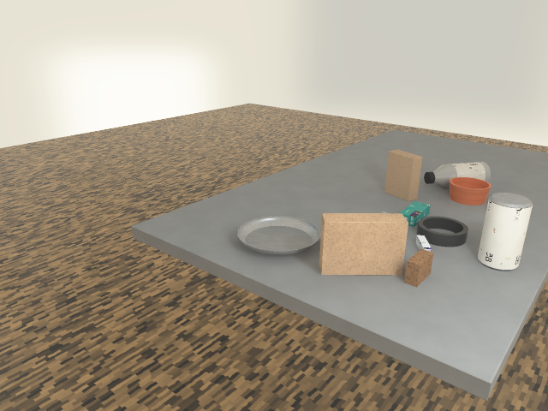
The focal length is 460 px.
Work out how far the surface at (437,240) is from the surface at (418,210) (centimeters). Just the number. 12
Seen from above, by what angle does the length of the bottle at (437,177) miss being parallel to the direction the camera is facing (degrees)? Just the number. 76
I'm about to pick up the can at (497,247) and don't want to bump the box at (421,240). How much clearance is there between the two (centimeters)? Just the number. 8
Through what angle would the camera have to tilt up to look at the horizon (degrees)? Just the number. 22
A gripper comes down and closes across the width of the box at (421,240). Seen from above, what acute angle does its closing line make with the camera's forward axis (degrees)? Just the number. 87
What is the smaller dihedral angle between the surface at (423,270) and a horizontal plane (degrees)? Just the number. 90
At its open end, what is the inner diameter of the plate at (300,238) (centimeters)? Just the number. 16
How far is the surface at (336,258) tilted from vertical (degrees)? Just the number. 0
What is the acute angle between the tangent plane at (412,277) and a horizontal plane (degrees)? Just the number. 90
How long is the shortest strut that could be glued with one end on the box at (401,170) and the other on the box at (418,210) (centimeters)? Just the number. 6
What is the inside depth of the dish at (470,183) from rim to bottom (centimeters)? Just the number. 3
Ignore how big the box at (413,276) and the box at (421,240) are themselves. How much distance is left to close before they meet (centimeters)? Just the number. 6
